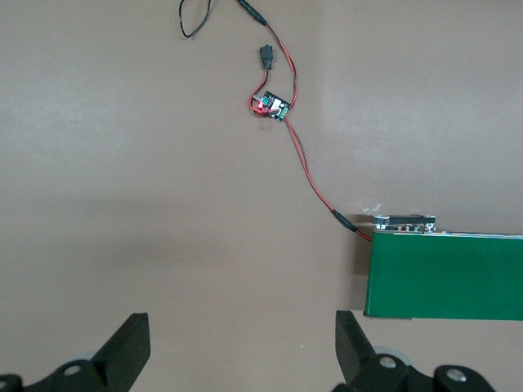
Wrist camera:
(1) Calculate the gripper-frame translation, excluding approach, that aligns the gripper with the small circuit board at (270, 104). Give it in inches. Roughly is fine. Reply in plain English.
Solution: It needs 1 inch right and 8 inches up.
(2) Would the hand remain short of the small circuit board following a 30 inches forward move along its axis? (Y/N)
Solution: N.
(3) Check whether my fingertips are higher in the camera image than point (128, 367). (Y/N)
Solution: Y.
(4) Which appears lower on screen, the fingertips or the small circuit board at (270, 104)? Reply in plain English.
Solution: In the image, the fingertips appear lower than the small circuit board at (270, 104).
